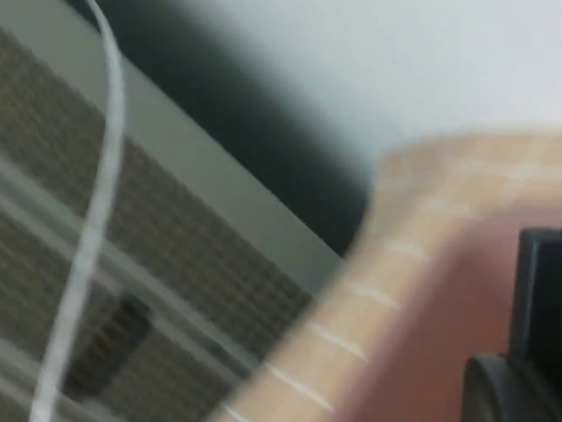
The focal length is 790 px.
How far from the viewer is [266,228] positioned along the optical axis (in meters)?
0.73

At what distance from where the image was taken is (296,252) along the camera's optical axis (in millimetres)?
745

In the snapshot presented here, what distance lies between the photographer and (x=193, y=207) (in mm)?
686

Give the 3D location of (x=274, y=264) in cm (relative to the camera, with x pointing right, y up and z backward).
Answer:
(-0.7, -5.0, -73.0)

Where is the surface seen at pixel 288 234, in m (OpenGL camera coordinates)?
(0.007, -0.022, -0.740)

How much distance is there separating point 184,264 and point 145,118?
0.13 m

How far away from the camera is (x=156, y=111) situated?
66.3cm

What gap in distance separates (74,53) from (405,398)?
0.40 m

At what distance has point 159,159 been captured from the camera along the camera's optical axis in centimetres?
66.7

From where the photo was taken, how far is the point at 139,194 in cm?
66.0

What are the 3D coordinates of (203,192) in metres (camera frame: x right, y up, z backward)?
(-0.068, 0.017, -0.690)

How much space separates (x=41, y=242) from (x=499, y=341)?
0.38m

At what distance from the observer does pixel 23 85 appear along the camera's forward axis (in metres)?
0.61

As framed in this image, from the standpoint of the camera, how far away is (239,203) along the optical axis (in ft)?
2.33

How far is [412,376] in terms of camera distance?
1.225ft

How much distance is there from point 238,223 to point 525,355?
60.2 cm
